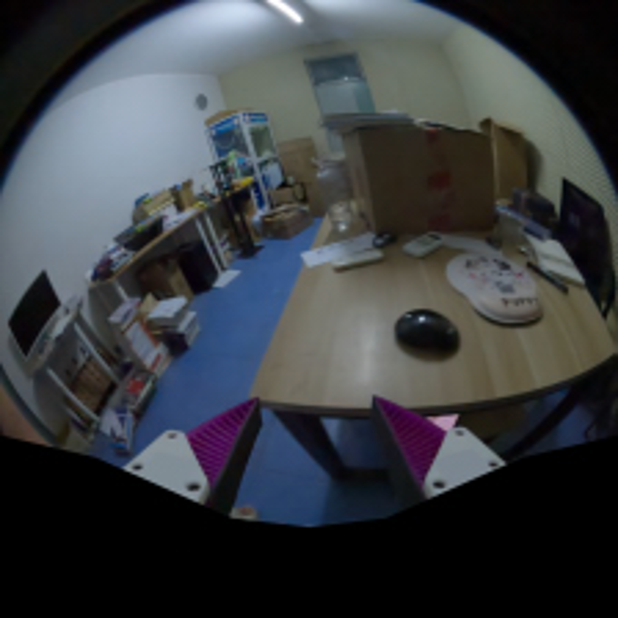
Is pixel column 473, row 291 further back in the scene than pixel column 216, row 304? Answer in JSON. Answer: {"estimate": false}
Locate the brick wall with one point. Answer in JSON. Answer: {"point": null}
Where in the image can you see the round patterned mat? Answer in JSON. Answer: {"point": [497, 285]}
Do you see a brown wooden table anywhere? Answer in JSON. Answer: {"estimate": true}
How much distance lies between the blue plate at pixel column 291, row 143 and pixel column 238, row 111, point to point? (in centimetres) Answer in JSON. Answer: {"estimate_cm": null}
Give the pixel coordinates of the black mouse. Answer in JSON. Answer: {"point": [426, 332]}
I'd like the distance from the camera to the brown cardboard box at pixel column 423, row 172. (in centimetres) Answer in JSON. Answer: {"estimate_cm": 50.4}
